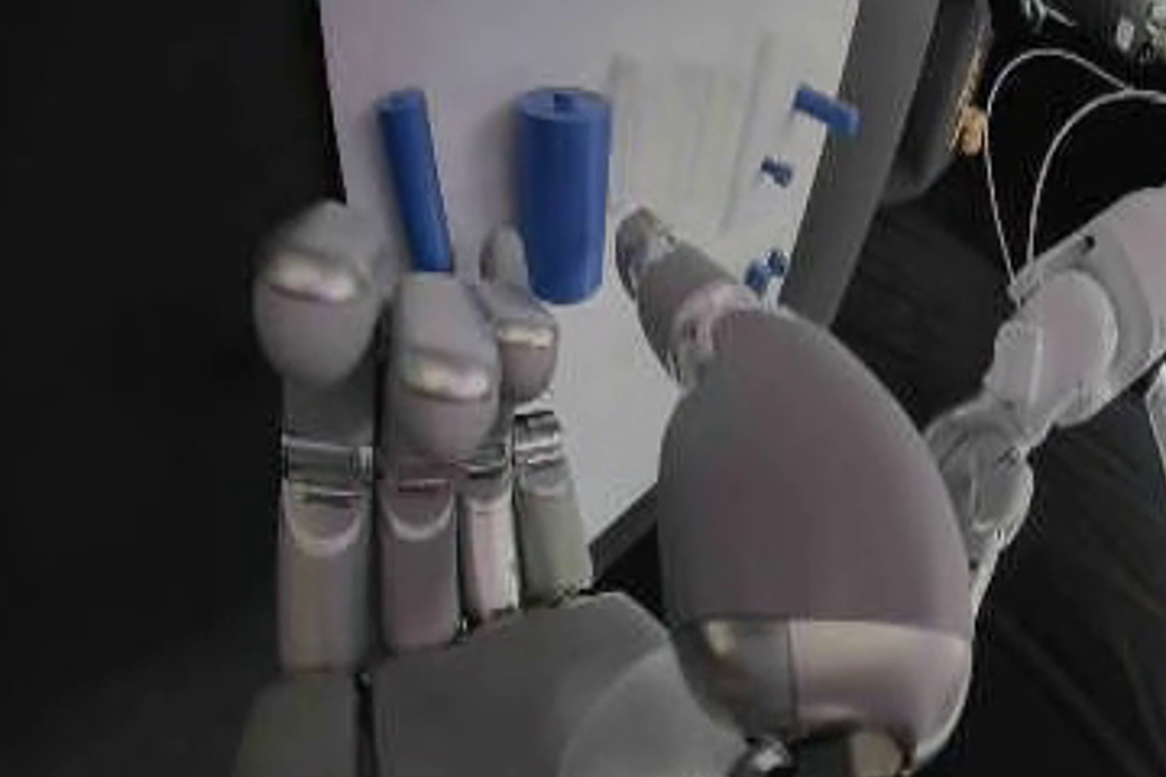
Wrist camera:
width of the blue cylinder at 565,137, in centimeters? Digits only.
3.1
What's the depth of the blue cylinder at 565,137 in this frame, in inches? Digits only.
5.2
